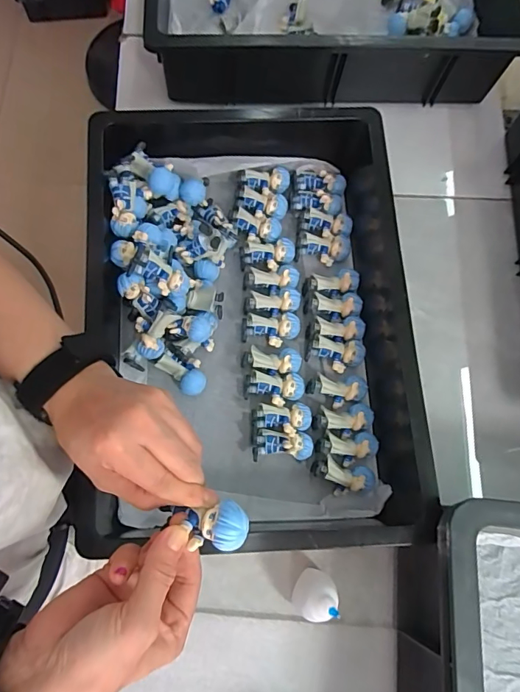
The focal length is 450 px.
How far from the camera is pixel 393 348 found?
1.668 feet

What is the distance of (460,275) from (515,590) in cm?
35.4

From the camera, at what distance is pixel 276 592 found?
43.6 centimetres

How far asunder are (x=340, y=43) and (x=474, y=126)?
8.82 inches

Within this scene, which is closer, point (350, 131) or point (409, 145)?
point (350, 131)

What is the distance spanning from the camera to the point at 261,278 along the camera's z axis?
51.0 cm

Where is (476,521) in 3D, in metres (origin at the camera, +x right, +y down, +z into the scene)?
(0.170, 0.141, 0.363)

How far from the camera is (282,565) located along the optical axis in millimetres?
446

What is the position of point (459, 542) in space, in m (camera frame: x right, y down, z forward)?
(0.157, 0.157, 0.359)

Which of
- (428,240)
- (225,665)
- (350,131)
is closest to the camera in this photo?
(225,665)

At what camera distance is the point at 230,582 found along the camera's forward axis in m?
0.435

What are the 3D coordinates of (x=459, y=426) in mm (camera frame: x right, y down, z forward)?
(218, 93, 515)

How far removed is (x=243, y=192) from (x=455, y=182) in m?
0.277

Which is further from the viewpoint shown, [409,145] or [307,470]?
[409,145]

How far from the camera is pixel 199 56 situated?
0.538 m

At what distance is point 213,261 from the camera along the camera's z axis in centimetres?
51.9

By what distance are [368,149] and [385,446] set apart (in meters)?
0.335

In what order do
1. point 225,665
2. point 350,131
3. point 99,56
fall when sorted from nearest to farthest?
point 225,665
point 350,131
point 99,56

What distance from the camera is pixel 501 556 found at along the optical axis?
0.464m

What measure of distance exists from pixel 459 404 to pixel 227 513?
0.358 m

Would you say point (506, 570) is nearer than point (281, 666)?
No

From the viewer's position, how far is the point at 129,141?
510 millimetres

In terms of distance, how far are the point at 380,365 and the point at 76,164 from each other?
1.810 meters
